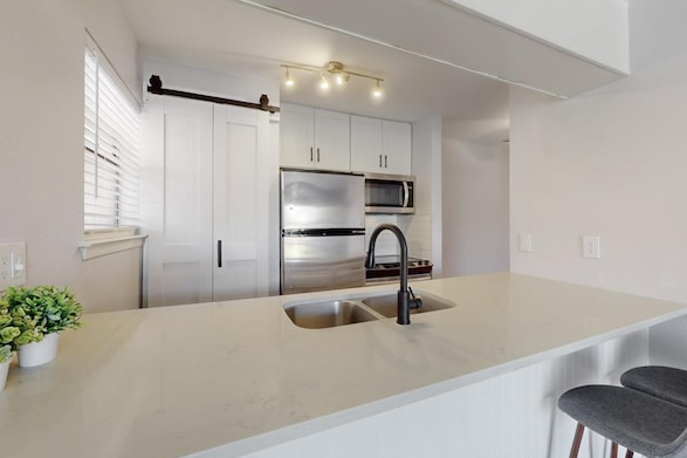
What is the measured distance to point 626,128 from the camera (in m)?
1.51

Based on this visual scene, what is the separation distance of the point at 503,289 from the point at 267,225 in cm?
176

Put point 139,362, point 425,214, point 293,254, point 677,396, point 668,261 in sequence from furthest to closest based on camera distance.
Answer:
point 425,214 → point 293,254 → point 668,261 → point 677,396 → point 139,362

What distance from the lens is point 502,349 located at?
0.82 metres

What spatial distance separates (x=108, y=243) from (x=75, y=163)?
0.46 meters

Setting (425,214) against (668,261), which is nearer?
(668,261)

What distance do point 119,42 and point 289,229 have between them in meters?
1.55

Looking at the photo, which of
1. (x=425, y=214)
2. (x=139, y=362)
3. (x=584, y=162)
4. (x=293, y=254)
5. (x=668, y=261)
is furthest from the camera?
(x=425, y=214)

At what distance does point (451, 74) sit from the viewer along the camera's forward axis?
7.58 feet

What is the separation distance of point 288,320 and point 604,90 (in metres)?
1.96

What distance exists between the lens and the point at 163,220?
2.12 metres

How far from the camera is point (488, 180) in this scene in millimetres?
4457

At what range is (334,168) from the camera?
3.04 metres

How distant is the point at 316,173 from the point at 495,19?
5.68 feet

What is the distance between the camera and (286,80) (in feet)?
7.61

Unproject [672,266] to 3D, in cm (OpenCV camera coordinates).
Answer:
(149, 17, 138)

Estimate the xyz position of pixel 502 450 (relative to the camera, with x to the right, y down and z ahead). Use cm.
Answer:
(62, 87, 119)

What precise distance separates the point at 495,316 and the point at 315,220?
173 cm

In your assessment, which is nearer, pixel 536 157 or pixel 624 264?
pixel 624 264

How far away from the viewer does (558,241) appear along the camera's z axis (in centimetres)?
180

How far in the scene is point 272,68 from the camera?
2258 mm

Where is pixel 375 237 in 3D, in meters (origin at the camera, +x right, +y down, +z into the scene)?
(0.12, 0.03, 1.13)

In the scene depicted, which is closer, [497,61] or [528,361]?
[528,361]
